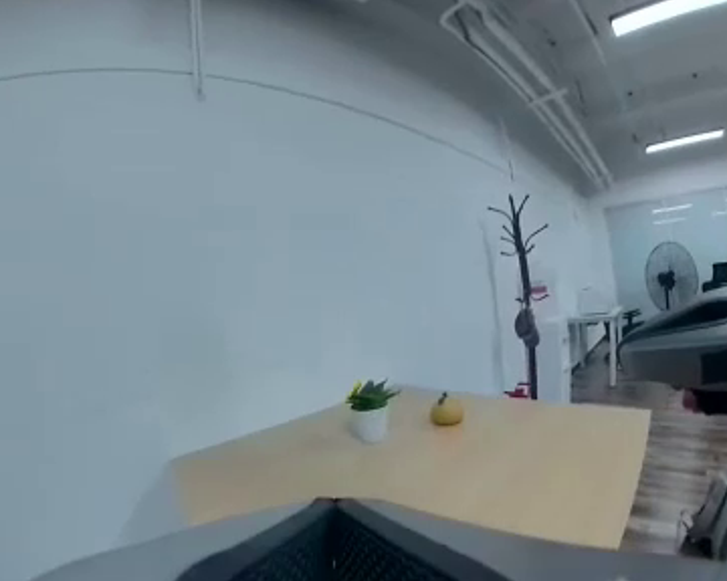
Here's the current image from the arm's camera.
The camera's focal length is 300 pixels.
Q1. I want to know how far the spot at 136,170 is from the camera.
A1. It's roughly 819 mm from the lens.

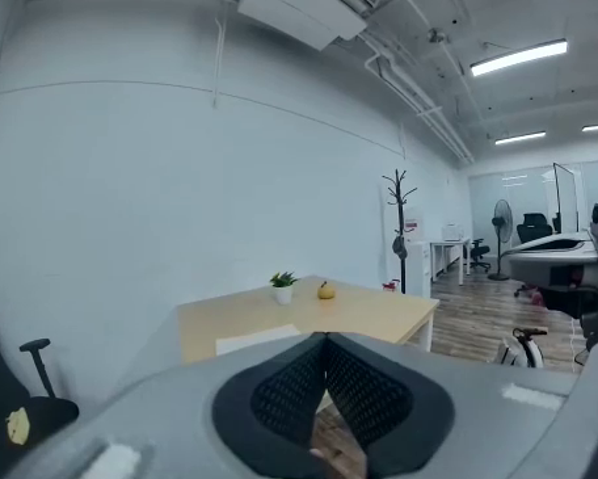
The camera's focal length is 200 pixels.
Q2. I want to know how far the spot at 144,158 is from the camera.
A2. It's roughly 955 mm from the lens.

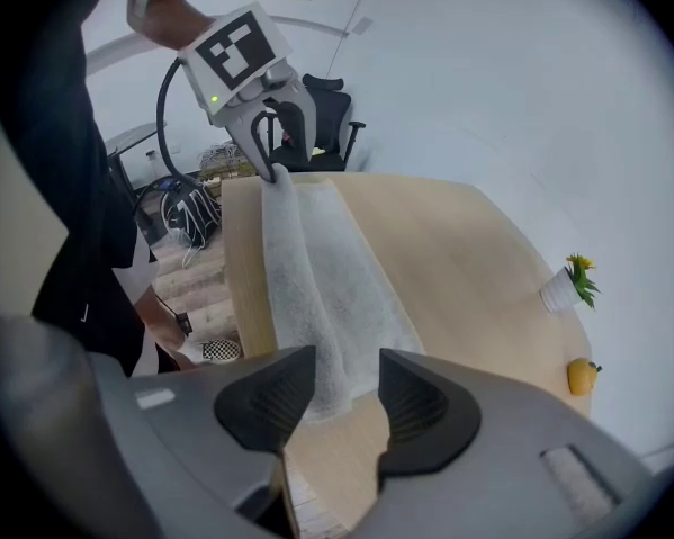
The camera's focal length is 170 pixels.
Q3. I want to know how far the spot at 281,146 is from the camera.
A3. It's roughly 1084 mm from the lens.

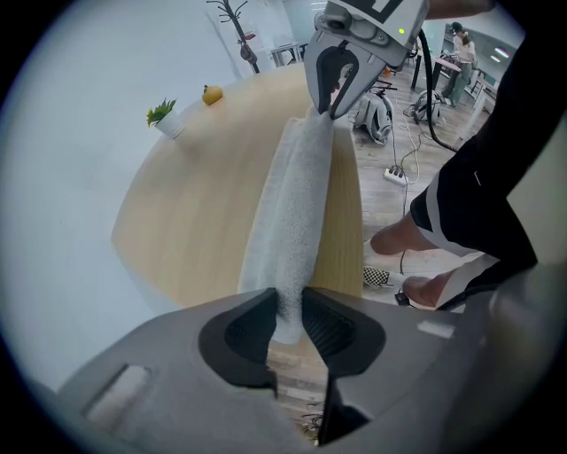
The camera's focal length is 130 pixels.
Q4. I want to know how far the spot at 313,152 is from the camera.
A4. It's roughly 148 mm from the lens.

